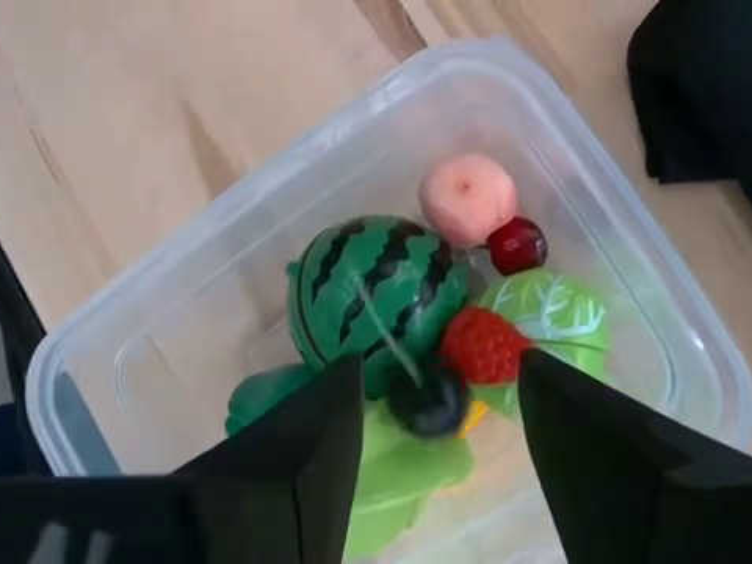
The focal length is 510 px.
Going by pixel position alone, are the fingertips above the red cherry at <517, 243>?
No.

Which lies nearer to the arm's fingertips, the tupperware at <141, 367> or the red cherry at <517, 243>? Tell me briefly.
My pick is the red cherry.

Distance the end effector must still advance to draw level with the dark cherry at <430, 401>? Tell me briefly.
Estimated 0.026 m.

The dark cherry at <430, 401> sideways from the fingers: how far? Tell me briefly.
About 0.002 m to the left, I think.

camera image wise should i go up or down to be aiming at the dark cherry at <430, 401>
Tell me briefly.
Direction: down.

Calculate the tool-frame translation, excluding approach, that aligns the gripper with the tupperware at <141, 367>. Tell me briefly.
Move 0.127 m to the left and 0.060 m down.

